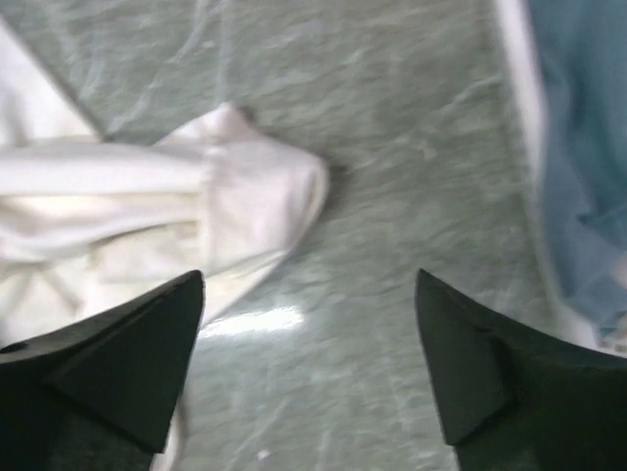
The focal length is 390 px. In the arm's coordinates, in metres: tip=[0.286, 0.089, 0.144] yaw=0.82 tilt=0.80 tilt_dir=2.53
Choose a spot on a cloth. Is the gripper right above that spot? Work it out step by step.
Cloth: at (105, 220)
Spot straight below the gripper: (343, 243)
Gap right in the image ≈ -0.152 m
Gap up in the image ≈ 0.019 m
Image right, in the arm's axes = (cos(yaw), sin(yaw)) = (cos(0.82), sin(0.82)) = (0.682, 0.731)
Image up, in the arm's axes = (-sin(yaw), cos(yaw)) = (-0.731, 0.682)
Move = gap right · image right + gap up · image up = -0.152 · (0.682, 0.731) + 0.019 · (-0.731, 0.682) = (-0.118, -0.098) m
Target = tip + move = (0.286, 0.089) + (-0.118, -0.098) = (0.168, -0.009) m
Distance to move = √((-0.118)² + (-0.098)²) = 0.153 m
Lined up (within 0.02 m)? 0.153 ≥ 0.02, so no
